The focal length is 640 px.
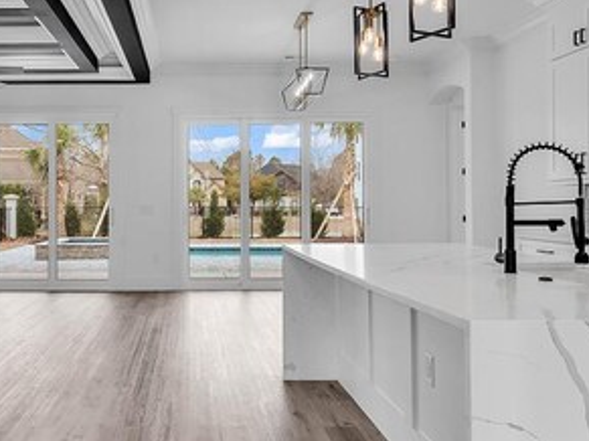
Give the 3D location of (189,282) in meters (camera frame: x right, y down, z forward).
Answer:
(-1.33, 0.77, 7.90)

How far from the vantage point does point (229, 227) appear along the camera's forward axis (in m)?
8.06

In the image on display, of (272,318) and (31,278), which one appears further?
(31,278)

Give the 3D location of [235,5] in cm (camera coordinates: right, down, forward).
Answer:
(-52, -188, 553)

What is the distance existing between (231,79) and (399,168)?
94.2 inches

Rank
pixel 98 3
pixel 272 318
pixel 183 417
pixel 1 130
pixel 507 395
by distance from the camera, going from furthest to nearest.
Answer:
pixel 1 130, pixel 272 318, pixel 98 3, pixel 183 417, pixel 507 395

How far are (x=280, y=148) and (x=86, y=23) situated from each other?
3.28 meters

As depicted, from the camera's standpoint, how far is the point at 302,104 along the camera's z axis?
6443 millimetres

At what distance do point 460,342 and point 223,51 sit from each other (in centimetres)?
553

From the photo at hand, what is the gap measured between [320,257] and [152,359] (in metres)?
1.86

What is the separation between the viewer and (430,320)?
2587 mm

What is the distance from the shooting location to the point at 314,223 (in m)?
8.28

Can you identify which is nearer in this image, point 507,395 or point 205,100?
point 507,395

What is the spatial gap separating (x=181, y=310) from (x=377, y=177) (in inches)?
128

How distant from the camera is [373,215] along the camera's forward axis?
27.5ft

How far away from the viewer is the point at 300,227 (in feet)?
27.0

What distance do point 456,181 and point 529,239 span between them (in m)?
2.19

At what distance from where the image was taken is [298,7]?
18.7 feet

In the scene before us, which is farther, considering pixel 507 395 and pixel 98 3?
pixel 98 3

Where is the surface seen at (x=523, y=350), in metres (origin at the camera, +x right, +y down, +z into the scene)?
(0.49, 0.29, 1.54)

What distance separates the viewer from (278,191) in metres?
8.19

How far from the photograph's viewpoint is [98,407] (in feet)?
10.8

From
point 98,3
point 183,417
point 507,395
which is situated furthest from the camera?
point 98,3
